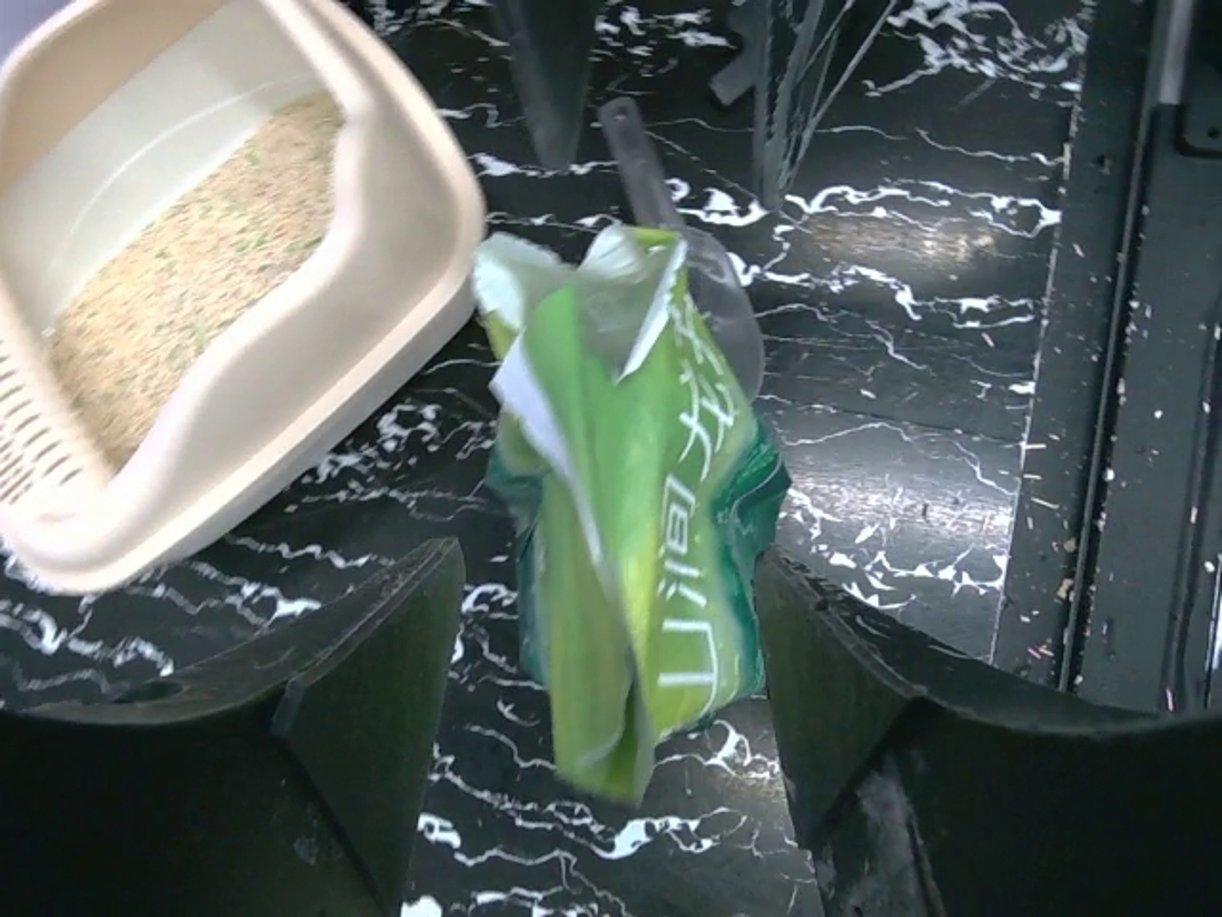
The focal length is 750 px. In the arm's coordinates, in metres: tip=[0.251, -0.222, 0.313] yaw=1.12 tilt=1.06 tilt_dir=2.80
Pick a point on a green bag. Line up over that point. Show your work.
Green bag: pixel (638, 472)
Where the gripper would land: (664, 580)
Offset right in the picture ≈ -0.007 m
Offset up in the picture ≈ 0.035 m
Picture right, in the arm's axes = (cos(yaw), sin(yaw)) = (cos(1.12), sin(1.12)) = (0.436, 0.900)
Picture up, in the arm's axes = (-sin(yaw), cos(yaw)) = (-0.900, 0.436)
Move = offset right × picture right + offset up × picture up = -0.007 × (0.436, 0.900) + 0.035 × (-0.900, 0.436) = (-0.035, 0.009) m
Goal = tip + move = (0.251, -0.222) + (-0.035, 0.009) = (0.216, -0.213) m
Length of the move = √((-0.035)² + 0.009²) = 0.036 m
Lined up to begin with (within 0.02 m)? 0.036 ≥ 0.02, so no
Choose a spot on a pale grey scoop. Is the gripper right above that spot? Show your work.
Pale grey scoop: pixel (718, 295)
Where the gripper would land: (664, 580)
Offset right in the picture ≈ 0.010 m
Offset up in the picture ≈ 0.183 m
Picture right, in the arm's axes = (cos(yaw), sin(yaw)) = (cos(1.12), sin(1.12)) = (0.436, 0.900)
Picture up, in the arm's axes = (-sin(yaw), cos(yaw)) = (-0.900, 0.436)
Move = offset right × picture right + offset up × picture up = 0.010 × (0.436, 0.900) + 0.183 × (-0.900, 0.436) = (-0.160, 0.089) m
Goal = tip + move = (0.251, -0.222) + (-0.160, 0.089) = (0.091, -0.133) m
Length of the move = √((-0.160)² + 0.089²) = 0.183 m
Lined up (within 0.02 m)? 0.183 ≥ 0.02, so no
